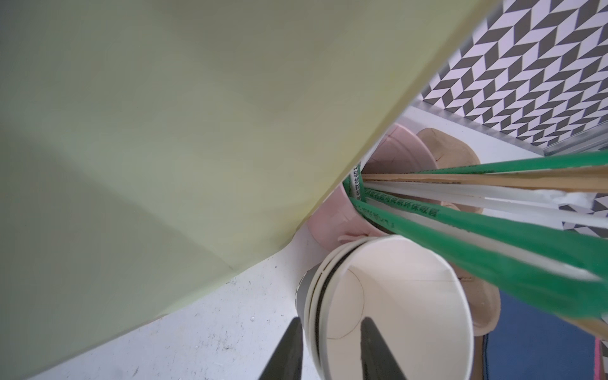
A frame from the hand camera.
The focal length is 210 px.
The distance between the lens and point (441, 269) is 0.14m.
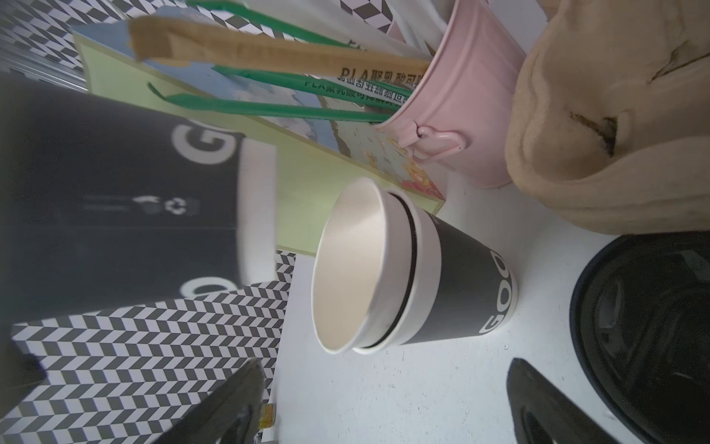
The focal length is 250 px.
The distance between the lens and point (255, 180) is 0.08m.
